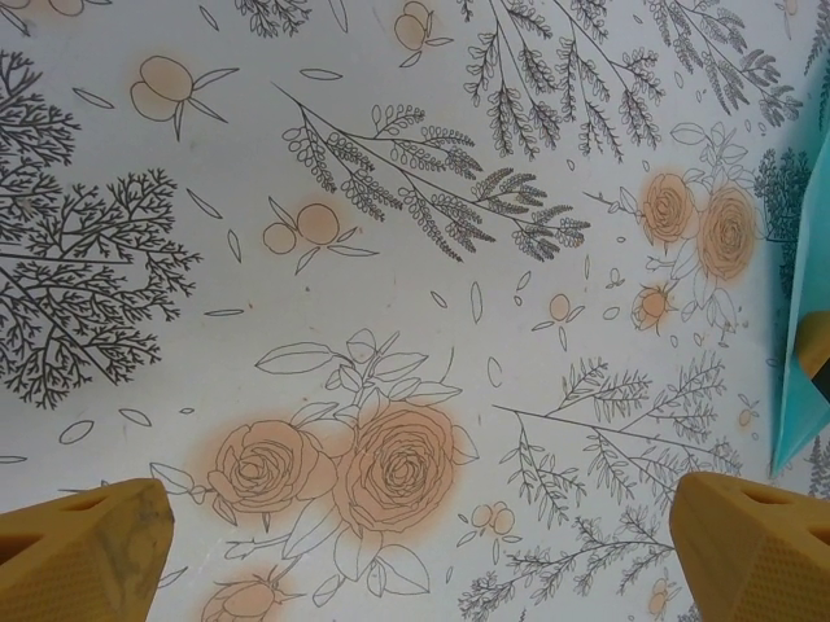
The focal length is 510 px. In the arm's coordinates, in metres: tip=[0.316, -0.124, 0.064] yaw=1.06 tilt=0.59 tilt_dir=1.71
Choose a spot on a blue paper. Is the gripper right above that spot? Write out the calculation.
Blue paper: pixel (806, 408)
Going straight down, the gripper lands at: (324, 419)
Offset right in the picture ≈ 0.249 m
Offset up in the picture ≈ -0.033 m (measured parallel to the ground, though from here the point appears above the landing spot)
Picture right, in the arm's axes = (cos(yaw), sin(yaw)) = (cos(1.06), sin(1.06)) = (0.489, 0.872)
Picture up, in the arm's axes = (-sin(yaw), cos(yaw)) = (-0.872, 0.489)
Move = offset right × picture right + offset up × picture up = 0.249 × (0.489, 0.872) + (-0.033) × (-0.872, 0.489) = (0.151, 0.201) m
Target = tip + move = (0.316, -0.124) + (0.151, 0.201) = (0.467, 0.077) m
Length of the move = √(0.151² + 0.201²) = 0.251 m
Lined up (within 0.02 m)? 0.251 ≥ 0.02, so no
